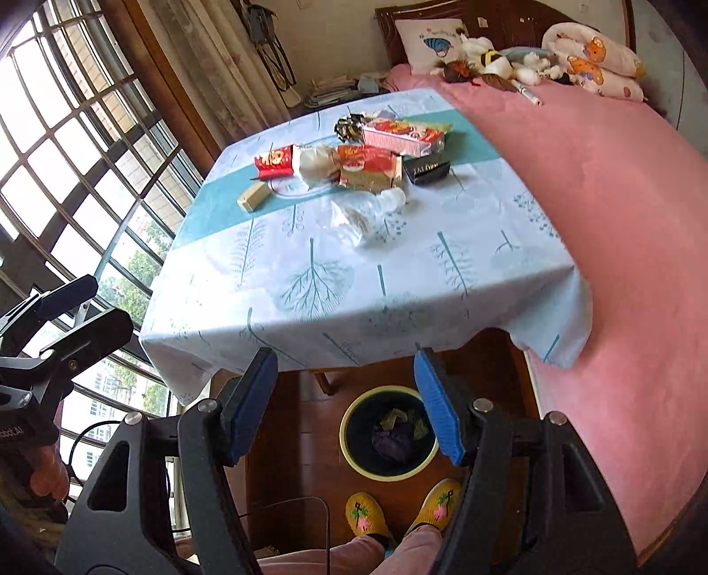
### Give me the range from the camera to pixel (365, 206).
About 0.406 metres

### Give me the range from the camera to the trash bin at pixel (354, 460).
About 0.601 metres

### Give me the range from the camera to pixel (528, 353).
About 0.528 metres

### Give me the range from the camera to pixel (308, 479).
About 0.777 metres

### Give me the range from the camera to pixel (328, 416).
About 0.909 metres

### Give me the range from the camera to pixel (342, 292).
About 0.330 metres

